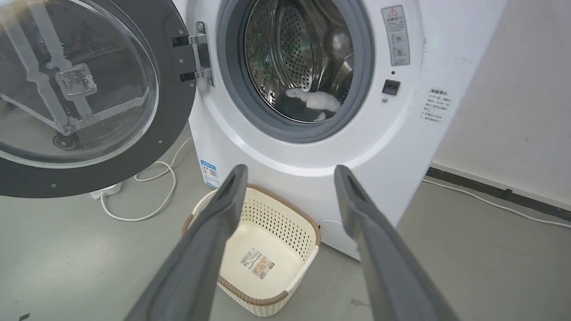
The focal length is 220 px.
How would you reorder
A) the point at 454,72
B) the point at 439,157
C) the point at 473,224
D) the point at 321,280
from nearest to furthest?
the point at 454,72 → the point at 321,280 → the point at 473,224 → the point at 439,157

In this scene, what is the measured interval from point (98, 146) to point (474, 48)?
0.589 meters

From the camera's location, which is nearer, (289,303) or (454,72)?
(454,72)

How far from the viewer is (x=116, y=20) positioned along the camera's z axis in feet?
1.039

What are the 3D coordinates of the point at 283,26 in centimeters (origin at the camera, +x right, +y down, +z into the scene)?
(0.0, -47.0, 76.8)

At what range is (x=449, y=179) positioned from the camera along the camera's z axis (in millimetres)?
869

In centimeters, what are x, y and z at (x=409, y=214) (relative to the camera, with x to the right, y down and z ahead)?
(43.7, 19.7, 74.7)

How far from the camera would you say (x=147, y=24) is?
1.293 feet

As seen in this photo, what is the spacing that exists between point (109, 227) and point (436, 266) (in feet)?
3.270

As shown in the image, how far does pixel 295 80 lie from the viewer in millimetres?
847

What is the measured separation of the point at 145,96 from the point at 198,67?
0.510 feet

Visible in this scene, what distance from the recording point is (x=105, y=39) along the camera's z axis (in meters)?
0.325

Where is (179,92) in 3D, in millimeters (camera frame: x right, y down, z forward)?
(-236, -150, 491)

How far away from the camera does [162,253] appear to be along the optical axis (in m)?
0.610

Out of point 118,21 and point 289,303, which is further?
point 289,303

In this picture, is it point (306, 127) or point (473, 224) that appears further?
point (473, 224)

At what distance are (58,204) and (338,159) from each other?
3.204 ft

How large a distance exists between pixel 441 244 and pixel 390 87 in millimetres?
587

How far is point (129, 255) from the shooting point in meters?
0.606

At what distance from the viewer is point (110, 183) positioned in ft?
1.563

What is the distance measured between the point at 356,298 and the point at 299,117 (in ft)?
1.598

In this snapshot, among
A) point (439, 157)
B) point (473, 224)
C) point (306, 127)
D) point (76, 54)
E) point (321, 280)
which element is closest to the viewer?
point (76, 54)

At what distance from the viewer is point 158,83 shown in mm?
399
